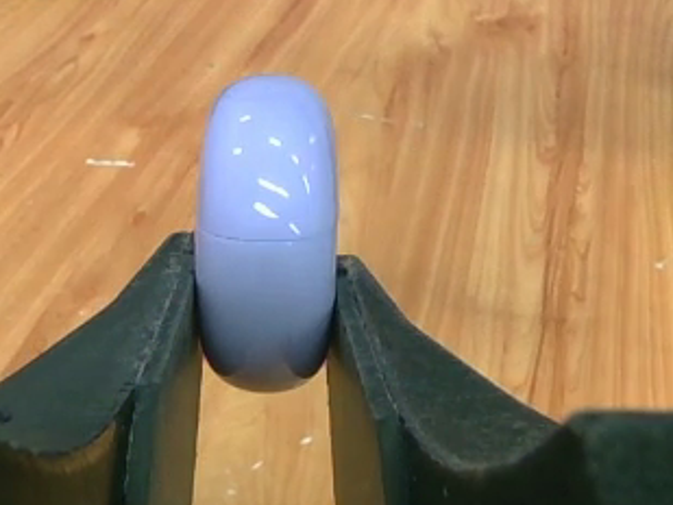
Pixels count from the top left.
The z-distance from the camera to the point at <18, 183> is 425 mm.
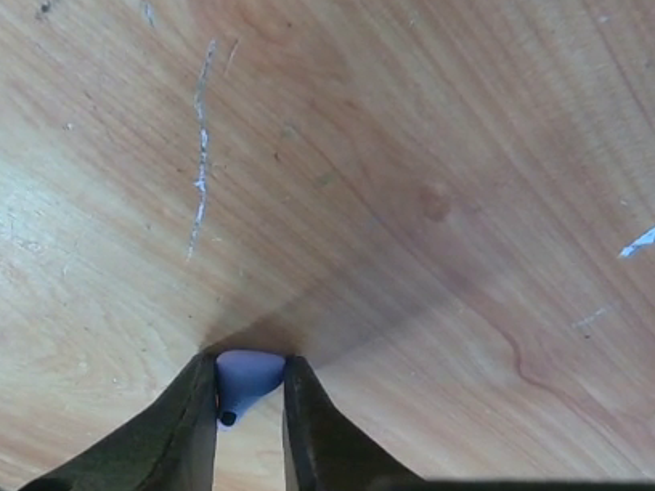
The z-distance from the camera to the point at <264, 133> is 107 mm.
